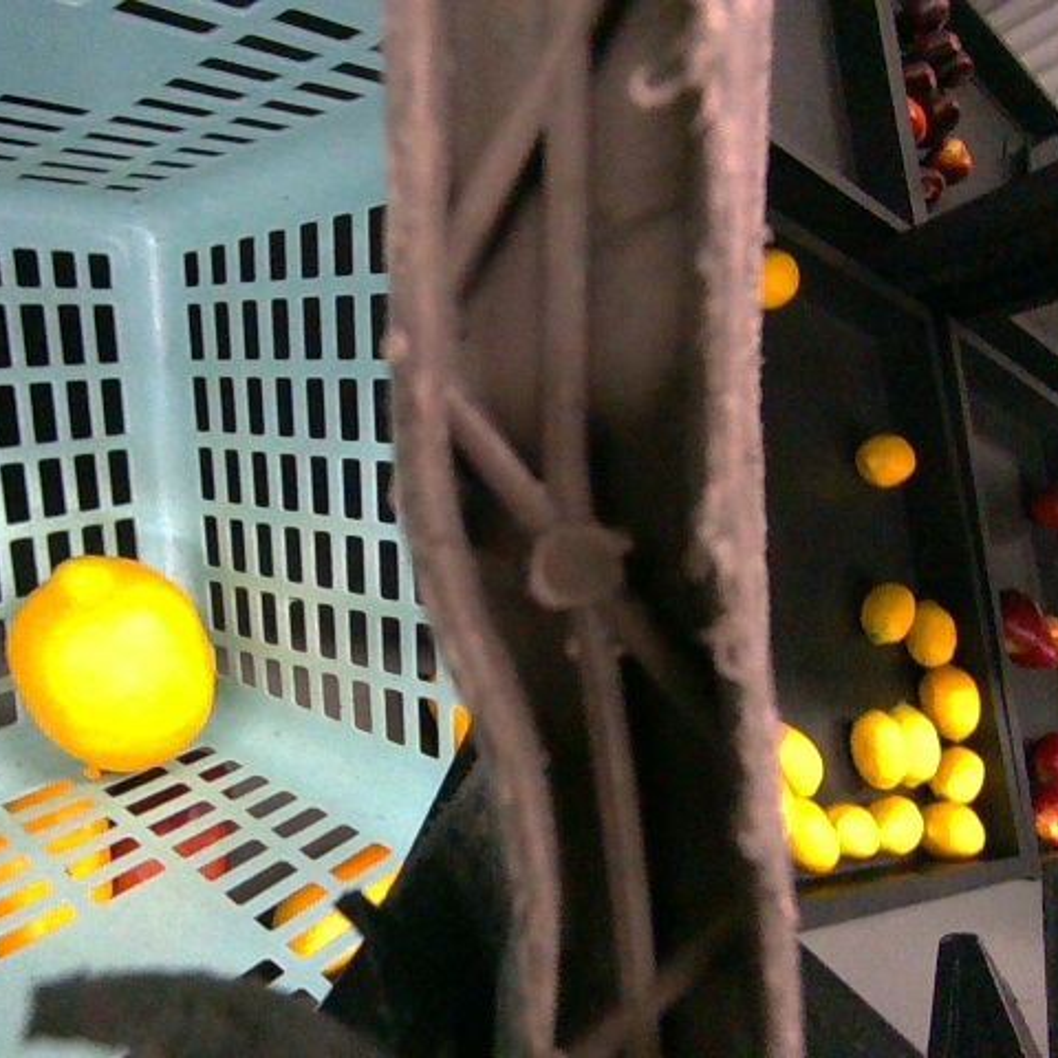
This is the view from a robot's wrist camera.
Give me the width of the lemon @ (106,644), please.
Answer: 70mm
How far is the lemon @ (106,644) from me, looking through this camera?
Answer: 276mm
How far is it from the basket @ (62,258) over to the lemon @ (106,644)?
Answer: 136mm
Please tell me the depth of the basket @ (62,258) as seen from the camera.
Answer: 304mm
